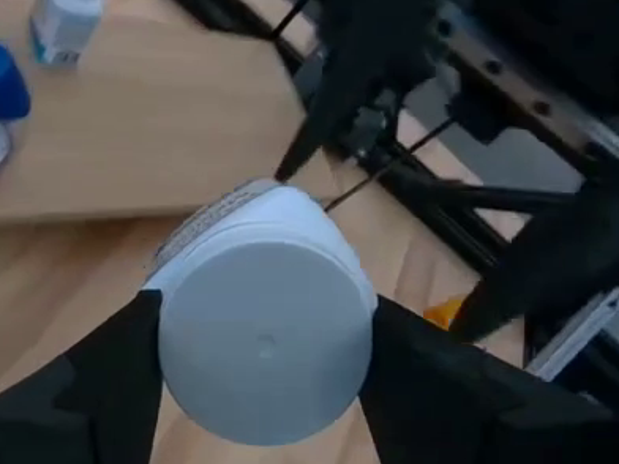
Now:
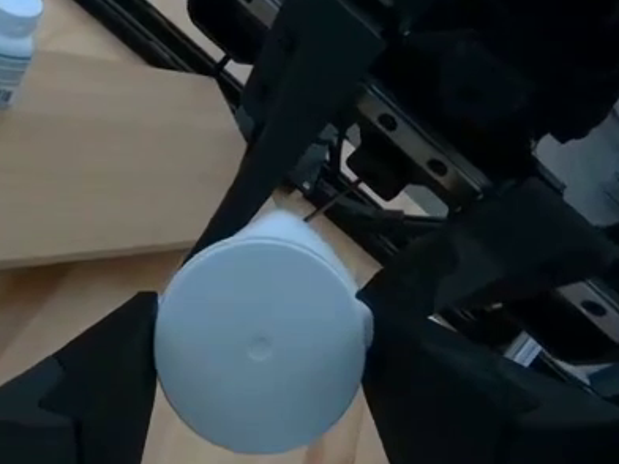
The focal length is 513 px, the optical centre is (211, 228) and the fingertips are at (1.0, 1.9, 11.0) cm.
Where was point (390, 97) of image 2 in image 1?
[497, 43]
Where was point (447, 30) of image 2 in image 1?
out of view
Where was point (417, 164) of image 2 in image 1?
[520, 106]
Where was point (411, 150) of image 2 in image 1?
[515, 93]
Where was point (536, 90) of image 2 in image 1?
out of view
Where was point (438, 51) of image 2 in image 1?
out of view
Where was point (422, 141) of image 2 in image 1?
[527, 84]
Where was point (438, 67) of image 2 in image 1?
[550, 13]
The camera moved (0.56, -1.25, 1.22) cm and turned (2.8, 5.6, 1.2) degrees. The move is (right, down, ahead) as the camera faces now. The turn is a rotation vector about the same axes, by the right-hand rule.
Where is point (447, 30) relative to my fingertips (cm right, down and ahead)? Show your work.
In image 1: out of view, so can't triangulate
Depth: about 13.7 cm
Right of the camera = (x - centre x) * depth / focal length = (447 - 211) * 13.7 / 513 = 6.3 cm
Down from the camera = (y - centre y) * depth / focal length = (30 - 228) * 13.7 / 513 = -5.3 cm
Offset = (right, down, depth) - fingertips = (6.3, -5.3, 13.7) - (1.0, 1.9, 11.0) = (5.3, -7.2, 2.7) cm
Would closing now pinch that exact spot? no
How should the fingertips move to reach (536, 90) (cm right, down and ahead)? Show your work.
In image 1: out of view, so can't triangulate
Depth: about 13.2 cm
Right of the camera = (x - centre x) * depth / focal length = (536 - 211) * 13.2 / 513 = 8.4 cm
Down from the camera = (y - centre y) * depth / focal length = (90 - 228) * 13.2 / 513 = -3.6 cm
Offset = (right, down, depth) - fingertips = (8.4, -3.6, 13.2) - (1.0, 1.9, 11.0) = (7.4, -5.5, 2.2) cm
Would closing now pinch that exact spot? no
